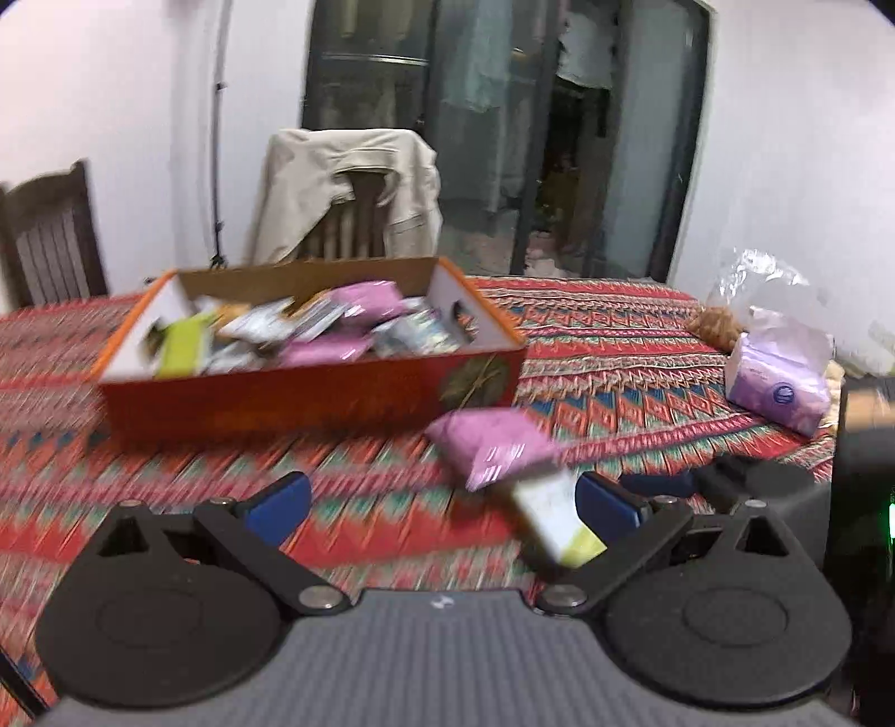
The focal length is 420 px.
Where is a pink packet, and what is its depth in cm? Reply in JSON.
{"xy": [328, 344], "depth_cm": 35.5}
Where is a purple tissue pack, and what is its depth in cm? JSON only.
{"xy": [775, 367], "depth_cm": 36.7}
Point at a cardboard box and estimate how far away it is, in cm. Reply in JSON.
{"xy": [368, 395], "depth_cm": 28.7}
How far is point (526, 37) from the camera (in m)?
1.806
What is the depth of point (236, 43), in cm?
114.6
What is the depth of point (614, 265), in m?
2.425
